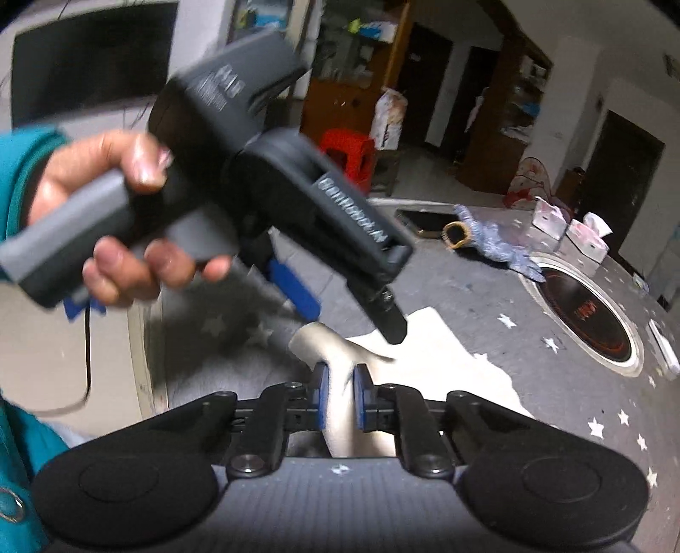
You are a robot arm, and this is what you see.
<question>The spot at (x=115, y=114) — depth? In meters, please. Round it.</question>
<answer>1.25 m</answer>
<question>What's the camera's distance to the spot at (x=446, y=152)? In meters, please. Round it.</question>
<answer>4.30 m</answer>
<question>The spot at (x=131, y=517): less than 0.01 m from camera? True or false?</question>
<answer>False</answer>
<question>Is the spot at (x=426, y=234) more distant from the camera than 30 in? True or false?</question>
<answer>False</answer>
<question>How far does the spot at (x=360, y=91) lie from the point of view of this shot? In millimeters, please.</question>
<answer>1944 mm</answer>
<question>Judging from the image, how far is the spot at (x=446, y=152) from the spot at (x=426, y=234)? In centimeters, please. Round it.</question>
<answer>464 cm</answer>
